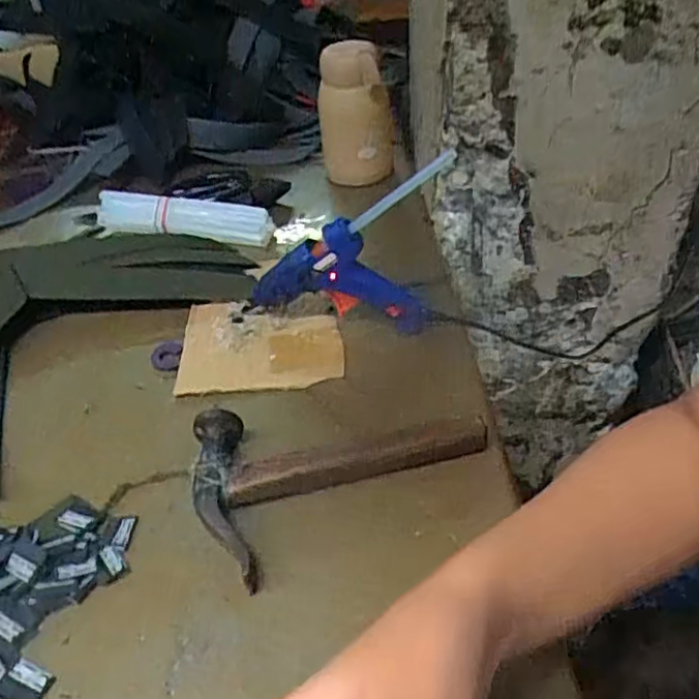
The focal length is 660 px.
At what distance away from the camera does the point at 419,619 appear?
0.782 feet

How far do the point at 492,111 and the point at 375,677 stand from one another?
0.416 metres

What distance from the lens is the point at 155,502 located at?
0.427 meters

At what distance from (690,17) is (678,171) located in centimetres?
12.3

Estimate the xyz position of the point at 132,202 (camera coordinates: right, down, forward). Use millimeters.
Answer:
(-223, -151, 682)

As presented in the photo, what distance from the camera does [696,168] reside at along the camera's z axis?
545 millimetres

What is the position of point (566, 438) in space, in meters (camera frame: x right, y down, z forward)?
(0.245, 0.101, 0.752)

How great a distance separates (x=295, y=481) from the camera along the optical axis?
1.366 feet

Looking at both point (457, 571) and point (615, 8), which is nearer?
point (457, 571)

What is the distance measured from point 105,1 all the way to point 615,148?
33.77 inches

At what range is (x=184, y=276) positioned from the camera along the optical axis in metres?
0.586

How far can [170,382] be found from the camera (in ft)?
1.686

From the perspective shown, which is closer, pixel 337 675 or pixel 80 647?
pixel 337 675

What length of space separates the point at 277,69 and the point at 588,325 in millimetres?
660

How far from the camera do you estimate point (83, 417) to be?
0.499m

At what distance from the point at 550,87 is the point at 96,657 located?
0.479 m

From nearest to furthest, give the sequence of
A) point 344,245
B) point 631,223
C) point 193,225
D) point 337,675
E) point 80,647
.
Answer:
point 337,675 < point 80,647 < point 344,245 < point 631,223 < point 193,225

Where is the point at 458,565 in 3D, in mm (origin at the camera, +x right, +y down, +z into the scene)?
(44, 86, 265)

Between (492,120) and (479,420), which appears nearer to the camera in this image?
(479,420)

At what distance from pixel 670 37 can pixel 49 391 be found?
526 millimetres

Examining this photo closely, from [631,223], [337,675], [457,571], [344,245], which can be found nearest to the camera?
[337,675]

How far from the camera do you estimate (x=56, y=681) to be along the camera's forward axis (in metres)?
0.345

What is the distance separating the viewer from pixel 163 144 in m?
0.756
